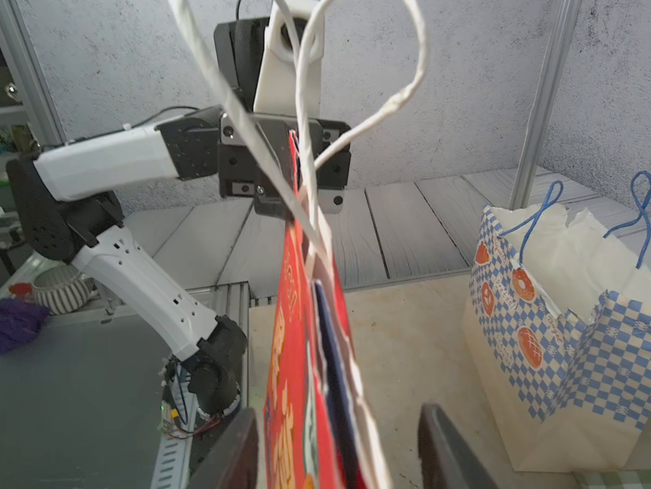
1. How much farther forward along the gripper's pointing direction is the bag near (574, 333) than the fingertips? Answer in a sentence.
The axial distance from the jaws to the bag near (574, 333) is 223 mm.
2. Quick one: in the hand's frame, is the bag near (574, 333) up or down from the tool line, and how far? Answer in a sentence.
The gripper's vertical error to the bag near (574, 333), expressed in its own frame, is 185 mm down.
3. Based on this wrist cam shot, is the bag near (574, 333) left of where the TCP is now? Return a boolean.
False
